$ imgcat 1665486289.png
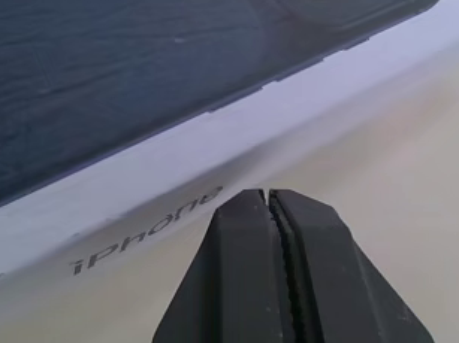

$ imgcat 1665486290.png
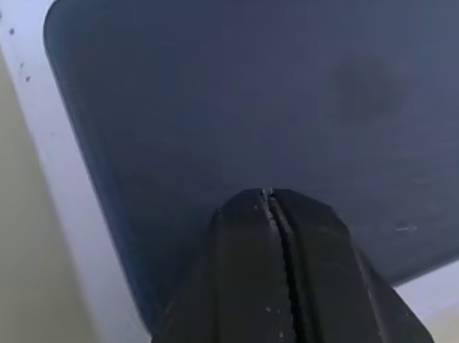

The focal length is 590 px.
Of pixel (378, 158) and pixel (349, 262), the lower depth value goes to pixel (349, 262).
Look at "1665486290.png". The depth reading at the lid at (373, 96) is 113 mm.
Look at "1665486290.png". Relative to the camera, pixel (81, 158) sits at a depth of 97 mm.
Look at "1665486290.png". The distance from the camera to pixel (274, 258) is 72 mm.
